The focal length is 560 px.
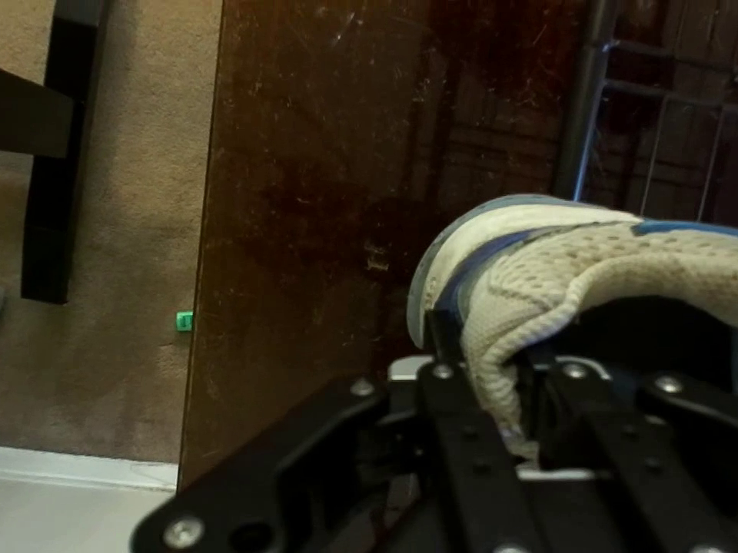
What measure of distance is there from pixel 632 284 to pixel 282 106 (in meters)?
0.287

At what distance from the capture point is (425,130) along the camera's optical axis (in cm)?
39.0

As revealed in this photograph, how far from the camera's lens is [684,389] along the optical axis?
0.116 m

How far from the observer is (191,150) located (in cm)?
113.3

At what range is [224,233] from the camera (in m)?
0.384

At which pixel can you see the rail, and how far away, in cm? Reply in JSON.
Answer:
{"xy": [583, 115], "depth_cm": 25.3}

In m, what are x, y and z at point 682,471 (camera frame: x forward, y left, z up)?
(0.086, -0.049, -0.030)

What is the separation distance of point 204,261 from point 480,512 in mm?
339

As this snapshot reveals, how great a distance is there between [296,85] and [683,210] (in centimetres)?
30.3

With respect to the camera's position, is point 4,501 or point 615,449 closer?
point 615,449

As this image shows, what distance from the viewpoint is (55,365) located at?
1.161 m

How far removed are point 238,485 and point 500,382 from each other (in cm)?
7.4

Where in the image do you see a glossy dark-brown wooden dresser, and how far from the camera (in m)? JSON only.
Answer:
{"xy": [313, 230], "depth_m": 0.390}

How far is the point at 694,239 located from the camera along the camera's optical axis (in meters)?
0.148

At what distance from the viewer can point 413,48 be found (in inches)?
15.01

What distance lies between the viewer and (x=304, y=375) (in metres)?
0.403

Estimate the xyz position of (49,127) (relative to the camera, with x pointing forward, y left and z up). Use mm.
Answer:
(910, 509, 238)

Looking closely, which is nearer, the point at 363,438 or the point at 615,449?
the point at 615,449

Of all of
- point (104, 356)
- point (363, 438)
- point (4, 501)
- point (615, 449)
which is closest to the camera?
point (615, 449)
